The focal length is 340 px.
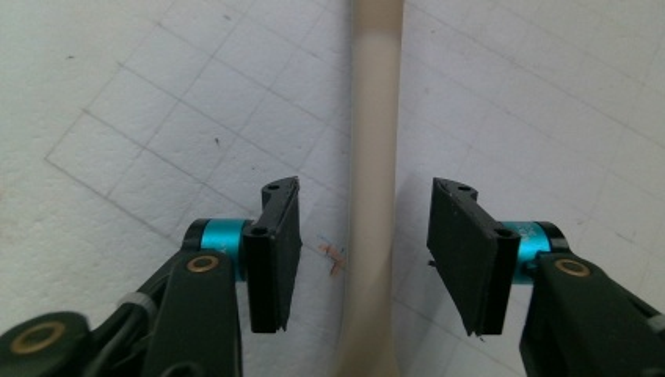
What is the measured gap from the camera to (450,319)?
0.10 m

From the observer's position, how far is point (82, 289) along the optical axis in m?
0.10

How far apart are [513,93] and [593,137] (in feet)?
0.11

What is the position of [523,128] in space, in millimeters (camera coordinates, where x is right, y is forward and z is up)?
(69, 122, 21)

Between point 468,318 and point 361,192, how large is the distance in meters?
0.05

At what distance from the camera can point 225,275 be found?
0.06 metres

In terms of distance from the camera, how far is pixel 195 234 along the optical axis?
75 mm

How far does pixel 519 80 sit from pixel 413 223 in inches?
2.72

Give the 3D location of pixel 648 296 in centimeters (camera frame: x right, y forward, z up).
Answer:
(10.6, 11.3, -3.6)

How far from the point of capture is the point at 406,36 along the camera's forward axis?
0.13 m

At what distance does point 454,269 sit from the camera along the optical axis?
0.265 ft

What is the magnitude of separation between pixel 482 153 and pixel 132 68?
12.4 cm

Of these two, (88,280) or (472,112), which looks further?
(472,112)

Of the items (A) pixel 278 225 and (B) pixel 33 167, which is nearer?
(A) pixel 278 225

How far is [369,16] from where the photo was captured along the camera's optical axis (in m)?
0.12

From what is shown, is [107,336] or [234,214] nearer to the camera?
[107,336]

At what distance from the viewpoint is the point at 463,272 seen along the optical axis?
0.08 m

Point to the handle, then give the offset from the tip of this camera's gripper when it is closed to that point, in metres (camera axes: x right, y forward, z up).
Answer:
(375, 181), offset (0.003, -0.007, 0.008)
